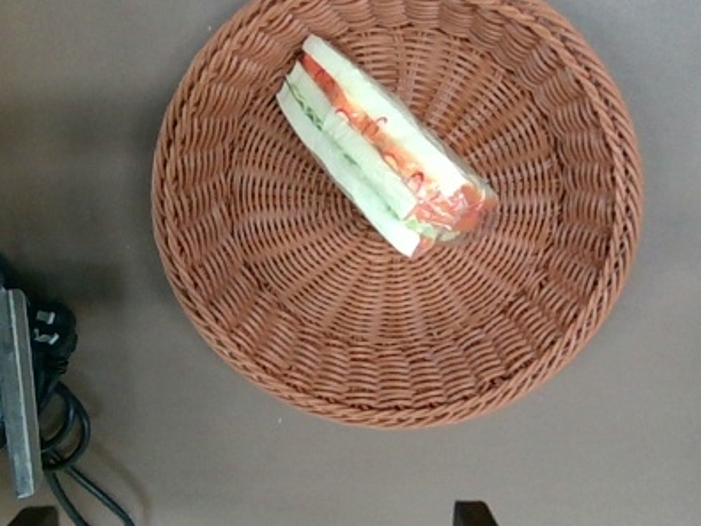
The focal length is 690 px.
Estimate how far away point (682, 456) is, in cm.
51.7
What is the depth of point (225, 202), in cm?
46.2
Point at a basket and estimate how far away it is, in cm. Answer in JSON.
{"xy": [317, 358], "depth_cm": 48.0}
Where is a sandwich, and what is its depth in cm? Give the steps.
Location: (385, 149)
Edges: (340, 185), (409, 114)
Size in the image = √((409 − 340)² + (185 − 114)²) = 99 px
Physical size ≈ 5.2 cm
Depth = focal length × physical size / size in the image = 690 × 5.2 / 99 = 36.2 cm
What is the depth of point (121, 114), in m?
0.461
